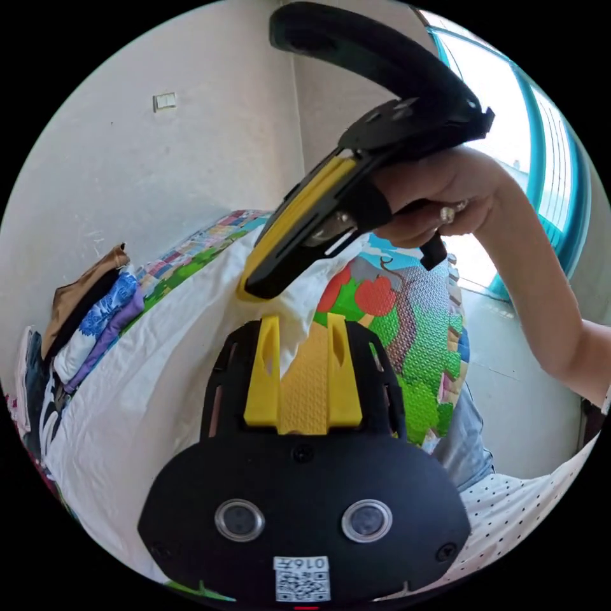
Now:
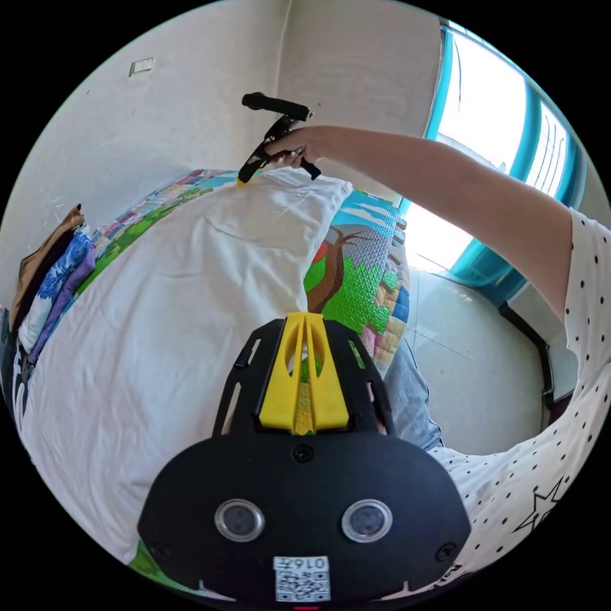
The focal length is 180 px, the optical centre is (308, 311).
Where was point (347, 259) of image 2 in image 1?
[416, 306]
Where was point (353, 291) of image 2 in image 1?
[427, 339]
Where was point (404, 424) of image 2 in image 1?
[463, 456]
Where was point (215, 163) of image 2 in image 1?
[254, 204]
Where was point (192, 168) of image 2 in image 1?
[232, 208]
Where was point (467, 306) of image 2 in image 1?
[508, 323]
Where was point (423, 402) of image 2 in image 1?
[478, 433]
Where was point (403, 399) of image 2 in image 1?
[462, 433]
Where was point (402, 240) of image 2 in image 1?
[456, 277]
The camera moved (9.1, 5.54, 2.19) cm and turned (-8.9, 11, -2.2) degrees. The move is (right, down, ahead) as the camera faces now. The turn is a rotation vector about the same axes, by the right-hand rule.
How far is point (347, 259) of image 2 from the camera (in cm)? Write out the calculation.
Match in image 1: (416, 306)
Lens distortion: too large to triangulate
Depth ≈ 40.8 cm
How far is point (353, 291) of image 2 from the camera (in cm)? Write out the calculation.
Match in image 1: (427, 339)
Lens distortion: too large to triangulate
Depth ≈ 35.6 cm
